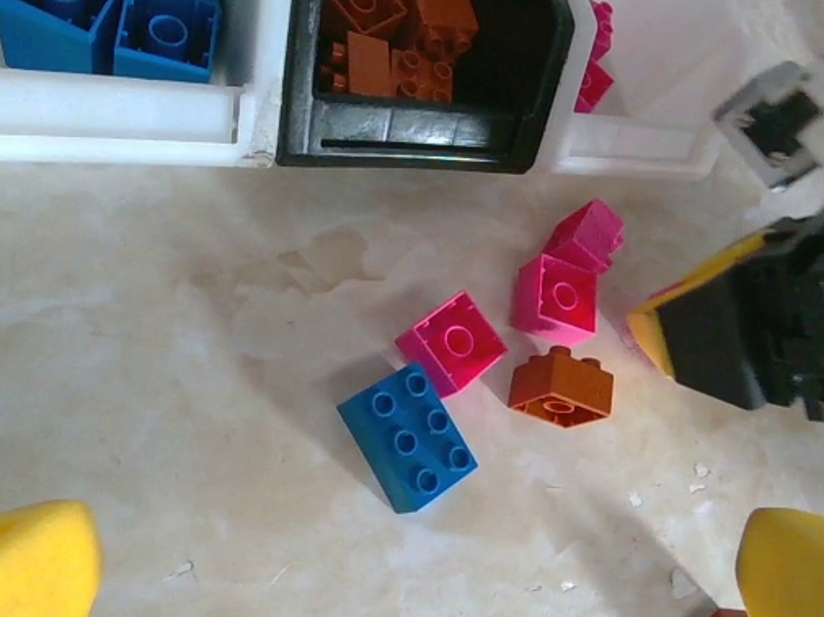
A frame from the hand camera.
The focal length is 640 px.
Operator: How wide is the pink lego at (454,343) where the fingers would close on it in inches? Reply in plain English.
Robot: 1.3 in wide.
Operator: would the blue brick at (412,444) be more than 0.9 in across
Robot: yes
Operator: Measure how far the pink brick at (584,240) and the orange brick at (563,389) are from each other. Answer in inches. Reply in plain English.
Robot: I get 2.9 in.
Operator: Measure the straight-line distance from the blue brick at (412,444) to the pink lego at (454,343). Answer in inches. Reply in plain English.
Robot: Around 1.8 in.
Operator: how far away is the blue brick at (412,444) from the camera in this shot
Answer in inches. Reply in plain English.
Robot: I'd say 9.3 in.
